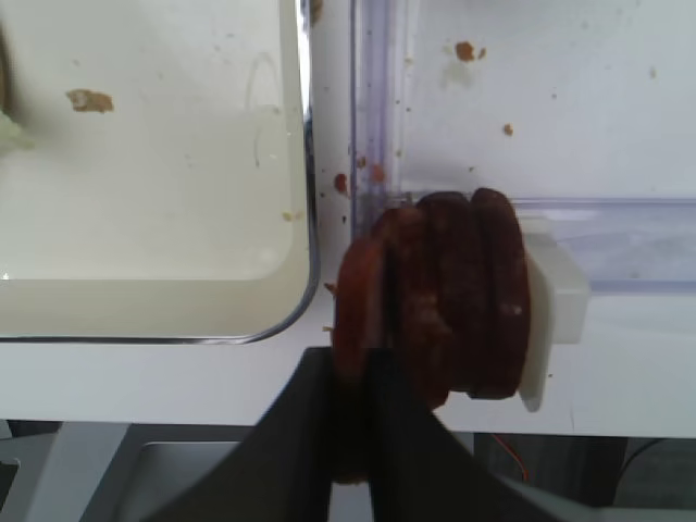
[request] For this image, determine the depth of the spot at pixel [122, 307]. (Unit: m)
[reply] 0.183 m.
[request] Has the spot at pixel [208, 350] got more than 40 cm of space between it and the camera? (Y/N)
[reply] N
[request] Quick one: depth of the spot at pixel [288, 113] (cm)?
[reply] Approximately 16.4 cm.
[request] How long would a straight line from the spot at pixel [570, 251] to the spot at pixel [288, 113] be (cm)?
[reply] The distance is about 10.5 cm.
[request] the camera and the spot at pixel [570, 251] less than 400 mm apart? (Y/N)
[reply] Y
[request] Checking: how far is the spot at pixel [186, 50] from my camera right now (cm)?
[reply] That's 15.7 cm.
